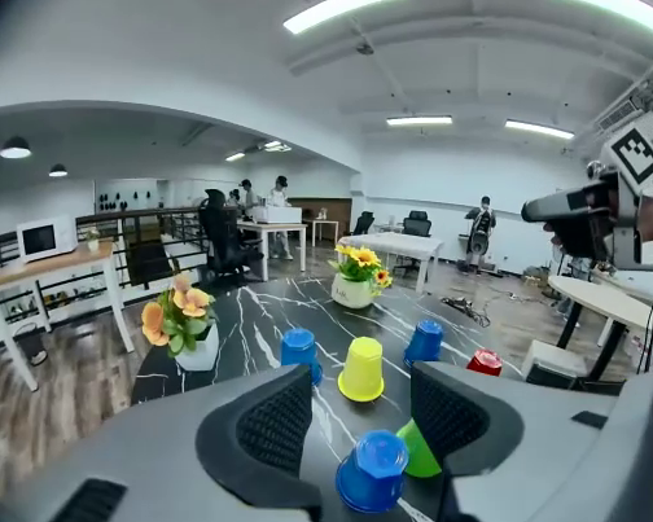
1. In terms of distance to the camera, which is greater: pixel (518, 135) or pixel (353, 192)?
pixel (353, 192)
2. Which has more distance from the camera: pixel (517, 329) or pixel (320, 237)?
pixel (320, 237)
3. Find the depth of pixel (239, 137). I need it in meters. A rough figure will do. Number only.
5.2
4. How far away does pixel (505, 245) sit from the point where this was shot? I need it in meters. A rough figure will do. Number only.
3.5
5. How far is pixel (201, 263) from where the picture was taken? I need it in meters. A rough figure will do. Number only.
2.7
